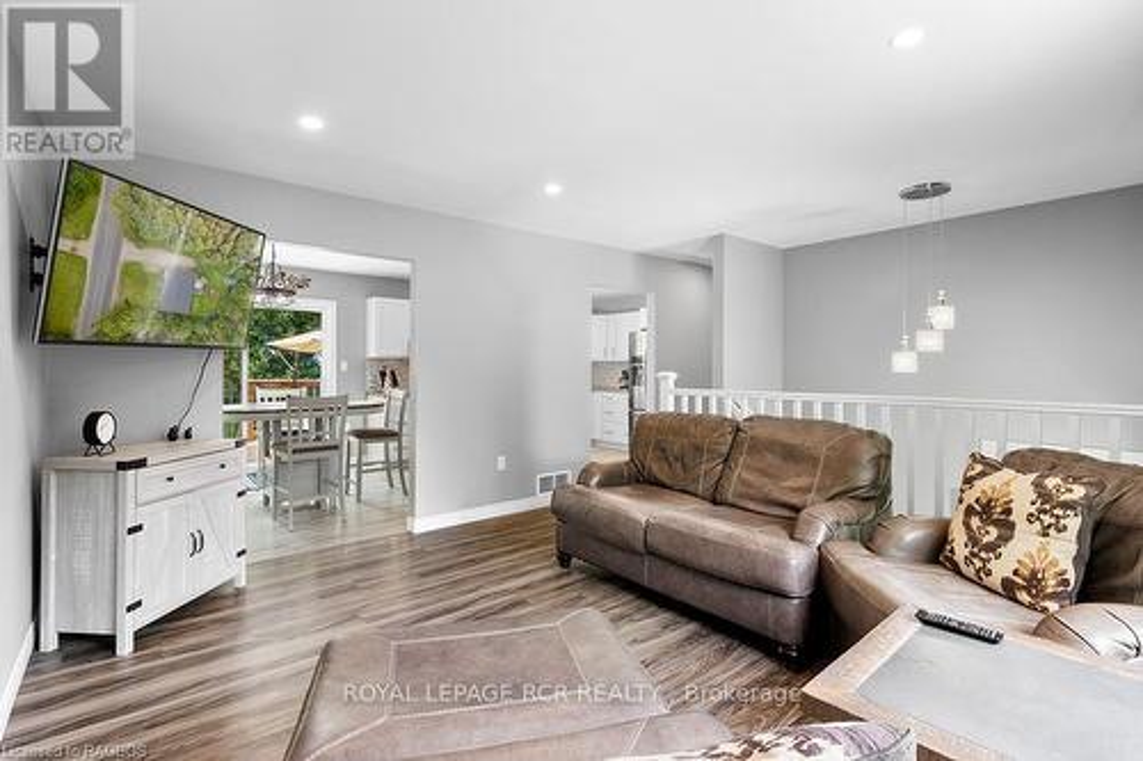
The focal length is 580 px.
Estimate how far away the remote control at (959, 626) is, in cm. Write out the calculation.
Edge pixels: (915, 613), (1002, 639)
Real size across the line of sight ~ 24.1 cm
Apparent size = sqrt((1002 - 915)**2 + (639 - 613)**2) = 91 px
Depth = focal length * real size / apparent size = 580 * 24.1 / 91 = 153.6 cm
